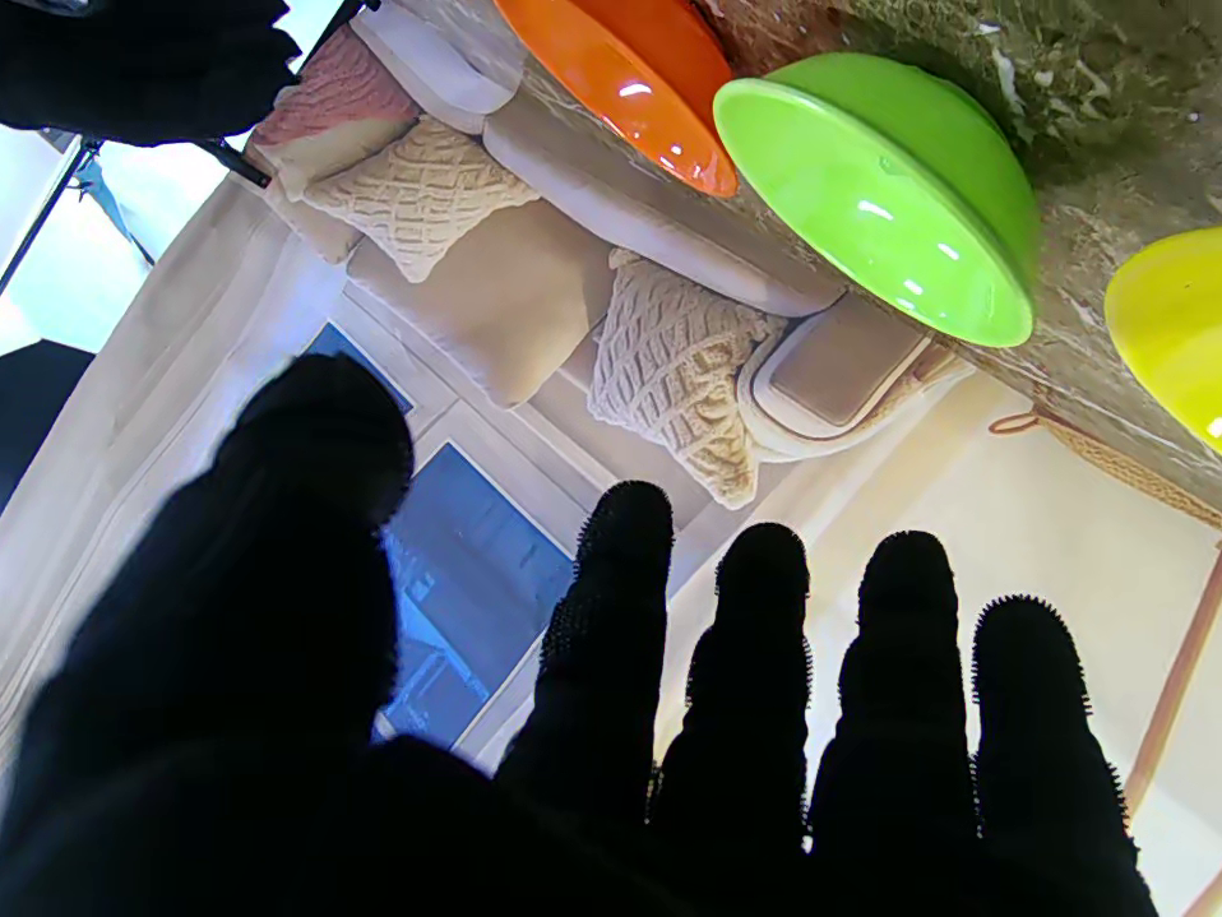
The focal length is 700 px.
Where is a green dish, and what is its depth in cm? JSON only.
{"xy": [846, 124], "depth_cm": 20.7}
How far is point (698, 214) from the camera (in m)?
0.652
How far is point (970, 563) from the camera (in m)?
0.515
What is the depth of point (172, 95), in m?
0.239
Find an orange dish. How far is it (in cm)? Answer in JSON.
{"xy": [630, 51], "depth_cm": 28.6}
